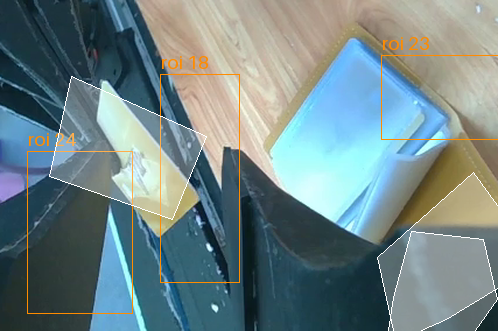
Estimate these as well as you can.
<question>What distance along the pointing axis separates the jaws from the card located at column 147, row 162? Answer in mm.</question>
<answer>around 19 millimeters</answer>
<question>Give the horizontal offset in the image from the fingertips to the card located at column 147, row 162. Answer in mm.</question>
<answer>left: 8 millimeters</answer>
